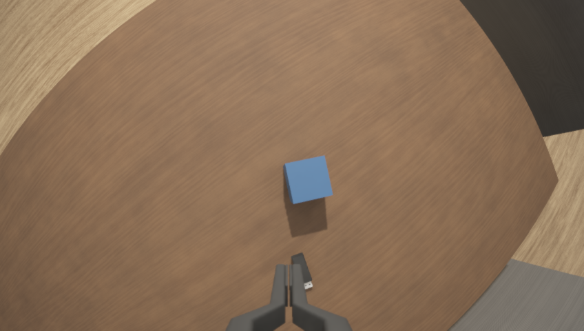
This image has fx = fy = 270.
Range to the cube located at (307, 179)? A rough figure will do.
~21 cm.
Tell me if pixel (82, 36) is nearer to the camera than 42 cm.
No.
Tell me the distance from the viewpoint to the plug located at (306, 271). A rough figure will do.
~22 cm.
How far from the camera would you say pixel (366, 69) is? A rough figure will do.
~25 cm.
Give me the depth of pixel (312, 12). A rough figure will do.
~25 cm.
For the log: distance between the cube located at (307, 179) and the plug located at (306, 271)? A rough figure will do.
~8 cm.
Estimate the distance that separates pixel (405, 84) and pixel (82, 36). A rough figure will do.
~136 cm.
Tell me how far into the scene pixel (282, 127) sits, measured from the camera. A rough figure will do.
~24 cm.
